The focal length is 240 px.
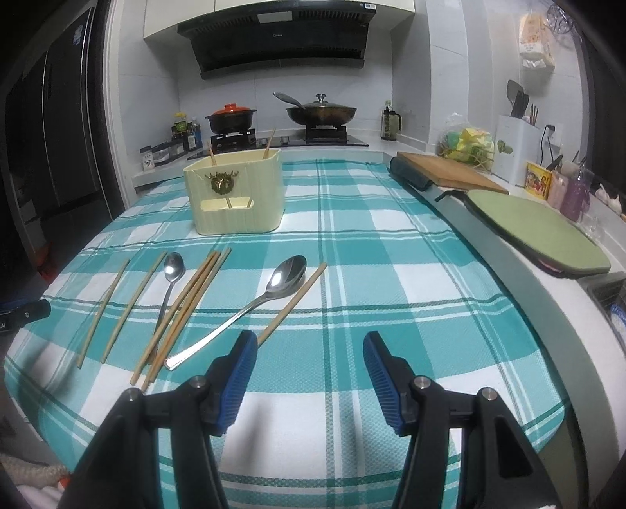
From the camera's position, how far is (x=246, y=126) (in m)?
0.944

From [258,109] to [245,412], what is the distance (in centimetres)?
141.9

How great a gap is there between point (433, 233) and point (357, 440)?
35.8cm

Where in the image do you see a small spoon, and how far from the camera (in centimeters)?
[168,289], 28.3 centimeters

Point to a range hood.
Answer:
(273, 35)

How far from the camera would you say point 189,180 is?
13.47 inches

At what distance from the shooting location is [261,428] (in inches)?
6.03

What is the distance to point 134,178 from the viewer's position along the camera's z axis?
0.766m

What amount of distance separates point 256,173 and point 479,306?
1.179 ft

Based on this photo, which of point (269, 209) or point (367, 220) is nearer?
point (269, 209)

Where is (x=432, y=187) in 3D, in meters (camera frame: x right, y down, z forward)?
(0.263, -0.178, 0.444)

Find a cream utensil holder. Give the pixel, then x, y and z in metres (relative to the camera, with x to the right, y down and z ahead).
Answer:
[234, 192], at (-0.118, -0.124, 0.354)

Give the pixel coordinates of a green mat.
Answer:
[536, 231]

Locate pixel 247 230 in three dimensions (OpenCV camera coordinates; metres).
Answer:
(-0.104, -0.069, 0.395)

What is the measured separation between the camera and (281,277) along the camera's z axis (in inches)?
10.79

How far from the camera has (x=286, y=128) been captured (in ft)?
3.926

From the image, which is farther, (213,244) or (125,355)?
(213,244)

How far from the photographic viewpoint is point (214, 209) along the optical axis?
14.79 inches

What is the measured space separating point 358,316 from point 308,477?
0.544 feet

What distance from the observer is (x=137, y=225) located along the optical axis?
1.552 ft

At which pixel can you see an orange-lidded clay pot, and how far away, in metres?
(230, 117), 0.863 metres

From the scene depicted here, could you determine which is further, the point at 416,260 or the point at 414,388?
the point at 416,260

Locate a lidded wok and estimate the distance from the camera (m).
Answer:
[321,111], 0.825 m
